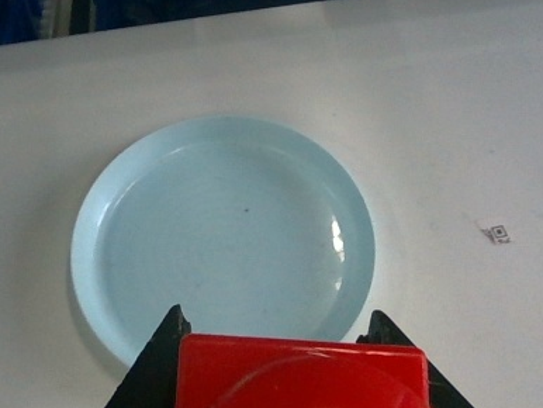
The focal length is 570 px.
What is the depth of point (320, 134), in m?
0.40
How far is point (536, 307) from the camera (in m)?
0.33
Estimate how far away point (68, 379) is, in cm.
31.8
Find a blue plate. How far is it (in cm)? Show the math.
Position in the image: (228, 218)
Edges: (72, 252), (368, 216)
Size in the image = √((368 − 72)² + (252 − 216)²) = 298 px
Actual size ≈ 18.3 cm
Distance from the camera = focal length × actual size ÷ size in the image = 570 × 18.3 ÷ 298 = 35.0 cm
